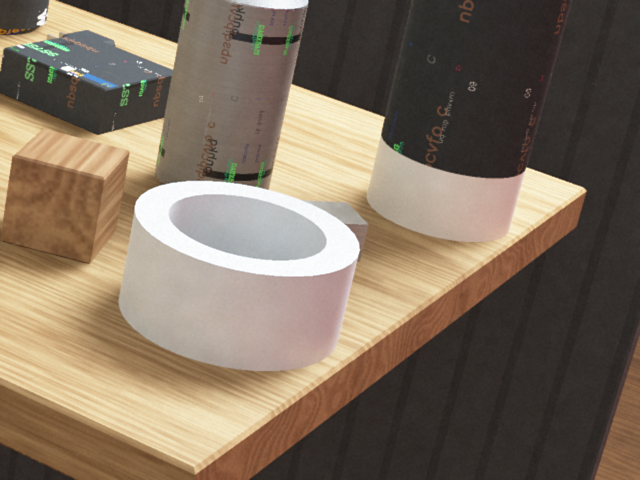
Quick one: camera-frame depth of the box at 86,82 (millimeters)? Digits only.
982
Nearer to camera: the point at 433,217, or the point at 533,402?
point at 433,217
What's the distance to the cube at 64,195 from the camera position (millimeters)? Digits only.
802
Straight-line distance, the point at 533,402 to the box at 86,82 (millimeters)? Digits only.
614
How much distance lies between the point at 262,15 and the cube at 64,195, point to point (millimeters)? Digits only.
154
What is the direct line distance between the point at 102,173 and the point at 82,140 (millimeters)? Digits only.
43
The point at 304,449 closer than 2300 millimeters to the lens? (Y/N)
Y.
